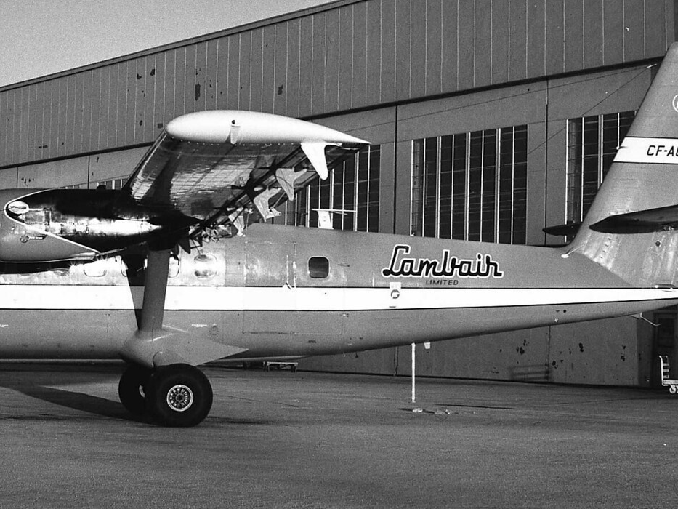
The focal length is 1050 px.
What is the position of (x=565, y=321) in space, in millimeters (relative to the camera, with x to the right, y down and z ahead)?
(3622, 1065, 17194)

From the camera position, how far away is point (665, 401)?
24.2 m

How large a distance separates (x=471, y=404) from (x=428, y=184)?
52.3 ft

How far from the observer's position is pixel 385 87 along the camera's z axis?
36.9 m

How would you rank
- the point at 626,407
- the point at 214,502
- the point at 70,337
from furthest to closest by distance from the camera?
the point at 626,407 → the point at 70,337 → the point at 214,502

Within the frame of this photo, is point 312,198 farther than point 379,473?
Yes

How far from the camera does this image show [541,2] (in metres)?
33.3

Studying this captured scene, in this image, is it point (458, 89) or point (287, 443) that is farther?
point (458, 89)

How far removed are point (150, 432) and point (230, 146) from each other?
4.06 meters

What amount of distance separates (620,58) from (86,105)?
24.8 m

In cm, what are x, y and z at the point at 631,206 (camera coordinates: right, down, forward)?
(469, -78, 1726)

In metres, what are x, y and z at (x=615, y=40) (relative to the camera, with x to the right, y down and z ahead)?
(8.21, -6.39, 31.79)

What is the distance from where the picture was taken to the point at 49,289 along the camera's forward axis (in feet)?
50.0

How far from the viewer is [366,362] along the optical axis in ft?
124

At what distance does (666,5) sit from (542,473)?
23546 mm

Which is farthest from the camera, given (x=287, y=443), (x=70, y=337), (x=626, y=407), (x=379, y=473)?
(x=626, y=407)

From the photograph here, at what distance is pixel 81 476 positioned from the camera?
9517 mm

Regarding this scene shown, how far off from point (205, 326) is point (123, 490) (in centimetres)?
694

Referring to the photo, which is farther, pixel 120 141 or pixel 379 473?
pixel 120 141

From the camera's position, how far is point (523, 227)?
3347cm

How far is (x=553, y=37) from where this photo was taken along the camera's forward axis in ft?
109

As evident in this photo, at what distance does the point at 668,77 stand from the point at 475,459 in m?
8.43

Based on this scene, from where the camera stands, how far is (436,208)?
117 ft
